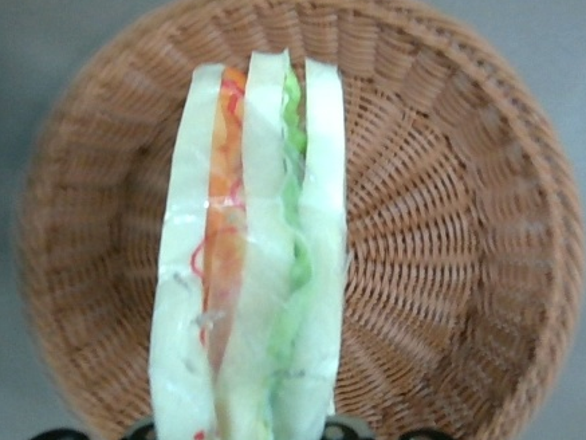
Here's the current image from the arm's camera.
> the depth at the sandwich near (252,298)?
Estimated at 0.100 m.
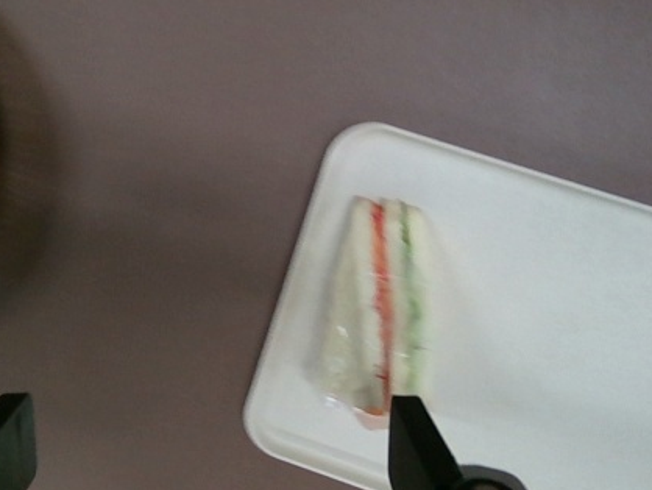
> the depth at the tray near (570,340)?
Estimated at 0.447 m.
